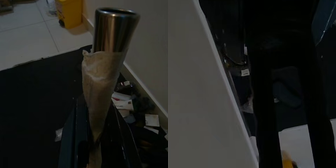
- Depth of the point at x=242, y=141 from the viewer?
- It's about 875 millimetres away.
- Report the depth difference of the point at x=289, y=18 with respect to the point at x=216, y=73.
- Around -631 millimetres, I think.
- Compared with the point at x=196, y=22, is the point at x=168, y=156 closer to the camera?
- Yep.
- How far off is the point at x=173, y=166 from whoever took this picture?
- It's roughly 276 millimetres from the lens.
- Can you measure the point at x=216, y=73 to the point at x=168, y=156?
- ~445 millimetres
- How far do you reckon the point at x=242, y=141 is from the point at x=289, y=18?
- I get 843 millimetres.
